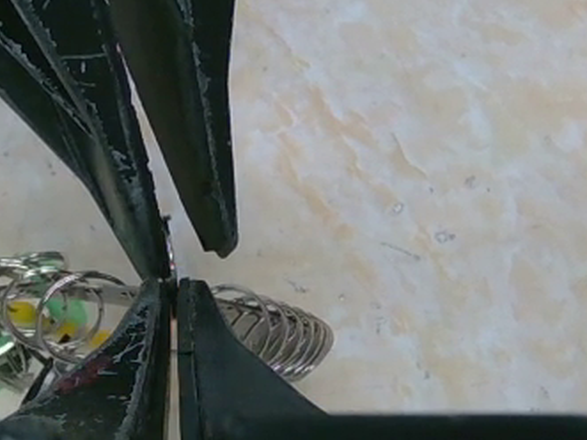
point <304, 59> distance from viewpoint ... 0.355 m
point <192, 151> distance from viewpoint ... 0.143 m
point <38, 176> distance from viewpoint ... 0.276 m
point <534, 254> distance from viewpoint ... 0.349 m
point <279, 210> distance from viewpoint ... 0.310 m
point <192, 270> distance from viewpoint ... 0.283 m
